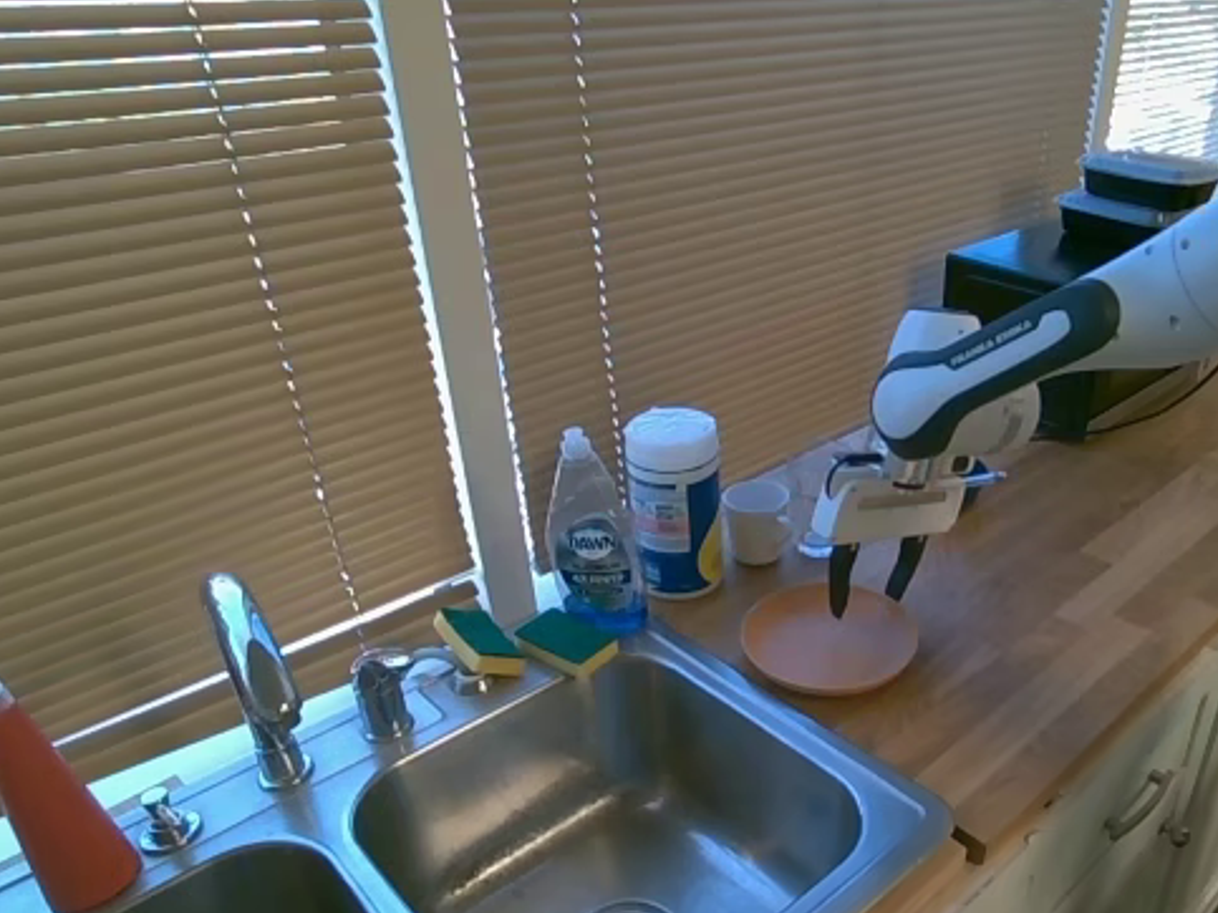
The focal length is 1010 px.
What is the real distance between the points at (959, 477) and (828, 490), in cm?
17.4
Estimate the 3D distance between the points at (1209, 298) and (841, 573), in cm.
48.1
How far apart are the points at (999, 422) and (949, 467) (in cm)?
14.9
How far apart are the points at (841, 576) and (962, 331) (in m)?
0.292
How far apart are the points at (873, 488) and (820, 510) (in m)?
0.061
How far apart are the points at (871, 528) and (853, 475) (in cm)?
7.1
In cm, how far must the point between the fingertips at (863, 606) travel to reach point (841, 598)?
5.6
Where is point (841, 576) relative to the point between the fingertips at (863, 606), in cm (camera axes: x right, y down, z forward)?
-3.1, -3.7, -5.6
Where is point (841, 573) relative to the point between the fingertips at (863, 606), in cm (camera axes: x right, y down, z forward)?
-3.1, -4.0, -5.7
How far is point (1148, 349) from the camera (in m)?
0.809
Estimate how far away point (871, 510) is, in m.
1.079
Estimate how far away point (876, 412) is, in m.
0.946
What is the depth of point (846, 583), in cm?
111.5
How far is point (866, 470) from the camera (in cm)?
106.9
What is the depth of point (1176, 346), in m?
0.804
